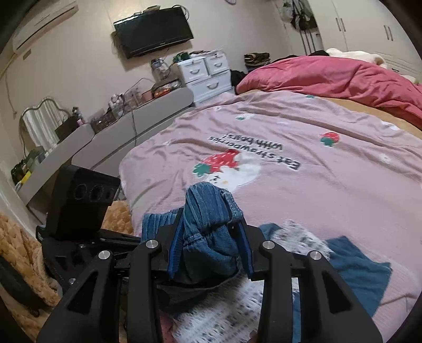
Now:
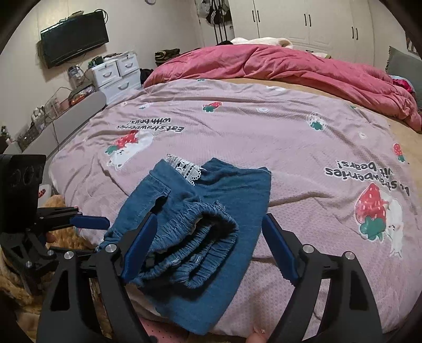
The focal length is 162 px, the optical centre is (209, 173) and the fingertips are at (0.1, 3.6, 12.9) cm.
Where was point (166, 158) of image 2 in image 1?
[289, 227]
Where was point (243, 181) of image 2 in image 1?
[368, 280]
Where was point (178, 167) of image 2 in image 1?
[301, 243]
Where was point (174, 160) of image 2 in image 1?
[298, 231]
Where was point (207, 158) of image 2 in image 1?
[334, 228]
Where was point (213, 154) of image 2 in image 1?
[341, 223]
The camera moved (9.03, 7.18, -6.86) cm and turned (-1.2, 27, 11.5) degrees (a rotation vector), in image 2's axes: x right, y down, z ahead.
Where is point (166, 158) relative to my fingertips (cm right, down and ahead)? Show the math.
In image 1: (289, 227)
Lens distortion: noticeable, but triangulation still works here
Corrected for the turn = (289, 227) rotated by (1.2, -27, -11.5) degrees = (215, 210)
Disparity in y = 210 − 158 = 52 px
Pixels from centre = 210 − 173 = 37 px
Depth = (focal length × move down − pixels from centre × move ahead) ÷ disparity = (162 × 7.18 − 37 × (-6.86)) ÷ 52 = (1163.16 − (-253.82)) ÷ 52 = 1416.98 ÷ 52 = 27.2 cm
Right of the camera ≈ -7.4 cm
Down from the camera ≈ -2.6 cm
Offset = (right, down, depth) − fingertips = (-7.4, -2.6, 27.2) − (0.1, 3.6, 12.9) = (-7.5, -6.2, 14.3) cm
Between the fingers? no
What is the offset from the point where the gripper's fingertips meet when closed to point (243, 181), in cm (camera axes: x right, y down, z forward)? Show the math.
In image 1: (368, 280)
Lens distortion: too large to triangulate
Depth ≈ 22.0 cm
Right of the camera = (x − centre x) × depth ÷ focal length = (243 − 209) × 22.0 ÷ 162 = 4.6 cm
Down from the camera = (y − centre y) × depth ÷ focal length = (181 − 173) × 22.0 ÷ 162 = 1.1 cm
Offset = (right, down, depth) − fingertips = (4.6, 1.1, 22.0) − (0.1, 3.6, 12.9) = (4.5, -2.5, 9.1) cm
Between the fingers? no
